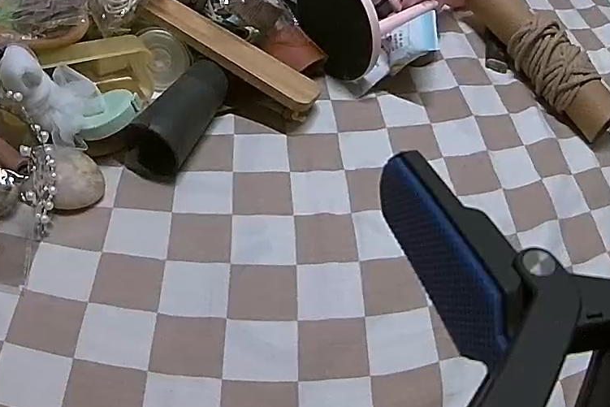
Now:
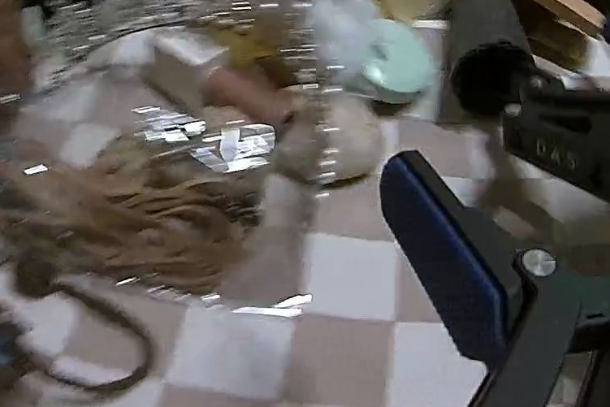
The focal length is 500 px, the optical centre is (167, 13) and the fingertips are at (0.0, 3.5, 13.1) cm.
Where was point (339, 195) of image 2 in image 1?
[64, 219]
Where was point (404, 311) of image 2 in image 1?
[95, 296]
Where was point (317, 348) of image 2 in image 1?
[32, 313]
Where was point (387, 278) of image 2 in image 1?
[90, 274]
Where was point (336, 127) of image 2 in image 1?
[59, 174]
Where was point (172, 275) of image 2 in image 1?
out of view
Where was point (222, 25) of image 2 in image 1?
out of view
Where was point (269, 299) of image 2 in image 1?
[6, 280]
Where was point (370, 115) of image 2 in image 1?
[88, 165]
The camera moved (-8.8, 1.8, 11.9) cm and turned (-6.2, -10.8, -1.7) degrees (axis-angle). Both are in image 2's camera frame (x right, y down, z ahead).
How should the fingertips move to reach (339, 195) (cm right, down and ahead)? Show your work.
Same point in image 1: (64, 219)
Lens distortion: too large to triangulate
Depth ≈ 20.4 cm
Right of the camera ≈ 7.7 cm
Down from the camera ≈ 8.1 cm
From the fingertips = (right, down, depth) - fingertips = (7.7, 8.1, 20.4) - (0.0, 3.5, 13.1) = (7.7, 4.6, 7.3) cm
Would the fingertips close on that exact spot? no
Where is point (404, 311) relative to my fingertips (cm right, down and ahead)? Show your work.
Same point in image 1: (95, 296)
Lens distortion: too large to triangulate
Depth ≈ 15.3 cm
Right of the camera ≈ 9.2 cm
Down from the camera ≈ 11.6 cm
From the fingertips = (right, down, depth) - fingertips = (9.2, 11.6, 15.3) - (0.0, 3.5, 13.1) = (9.2, 8.1, 2.2) cm
Would the fingertips close on that exact spot? no
